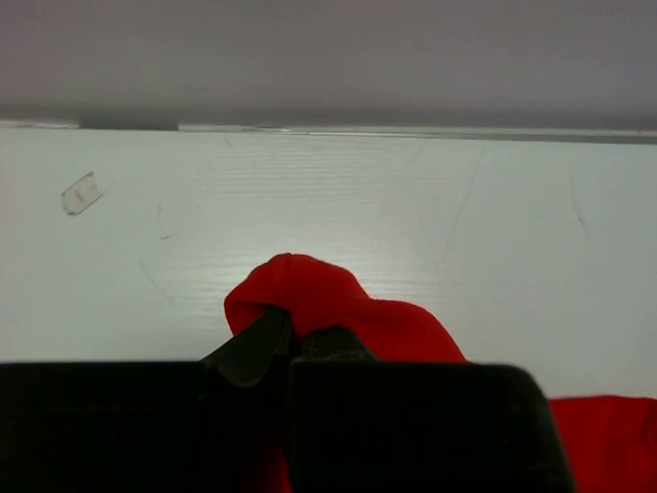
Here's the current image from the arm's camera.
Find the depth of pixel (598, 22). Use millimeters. 220 mm
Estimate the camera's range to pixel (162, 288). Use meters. 0.28 m
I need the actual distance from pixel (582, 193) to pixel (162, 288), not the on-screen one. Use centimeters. 33 cm
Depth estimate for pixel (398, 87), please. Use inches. 11 in
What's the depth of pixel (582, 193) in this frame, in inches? 13 in
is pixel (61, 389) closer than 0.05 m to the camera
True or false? true
